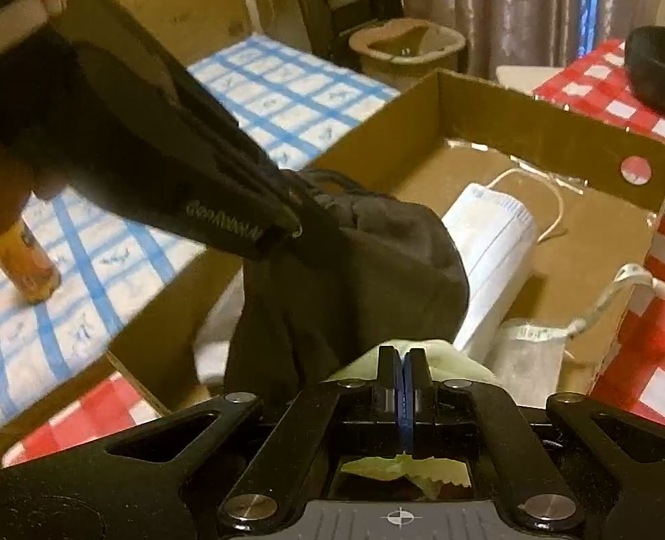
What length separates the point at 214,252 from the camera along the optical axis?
294 millimetres

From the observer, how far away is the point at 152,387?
279mm

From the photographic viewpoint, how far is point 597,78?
0.479 m

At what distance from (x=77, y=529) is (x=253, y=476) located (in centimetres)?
2.6

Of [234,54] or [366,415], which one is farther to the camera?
[234,54]

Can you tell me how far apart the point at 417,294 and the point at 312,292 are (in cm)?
5.0

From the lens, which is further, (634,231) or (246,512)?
(634,231)

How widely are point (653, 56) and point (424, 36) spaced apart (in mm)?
1643

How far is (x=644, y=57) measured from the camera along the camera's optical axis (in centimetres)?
40.3

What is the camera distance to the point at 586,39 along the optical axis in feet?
4.505

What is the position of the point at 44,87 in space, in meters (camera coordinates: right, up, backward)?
(-0.067, 0.040, -0.098)

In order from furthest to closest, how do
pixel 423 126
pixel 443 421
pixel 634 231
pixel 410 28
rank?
pixel 410 28
pixel 423 126
pixel 634 231
pixel 443 421

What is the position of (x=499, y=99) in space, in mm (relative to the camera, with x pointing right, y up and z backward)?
(132, 137, -378)

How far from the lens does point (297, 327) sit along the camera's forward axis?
0.696ft

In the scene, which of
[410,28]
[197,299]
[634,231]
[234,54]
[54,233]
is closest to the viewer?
[197,299]

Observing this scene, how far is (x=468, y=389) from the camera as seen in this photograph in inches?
3.77

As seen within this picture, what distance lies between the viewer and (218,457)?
0.242 feet

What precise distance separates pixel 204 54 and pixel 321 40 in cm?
67.8

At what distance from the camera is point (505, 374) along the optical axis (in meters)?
0.251

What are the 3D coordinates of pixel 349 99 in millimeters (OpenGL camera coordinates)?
(31, 369, -1067)

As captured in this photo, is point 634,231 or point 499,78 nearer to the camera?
point 634,231

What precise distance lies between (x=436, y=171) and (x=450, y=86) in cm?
7.5

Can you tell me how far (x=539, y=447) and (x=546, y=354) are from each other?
194mm
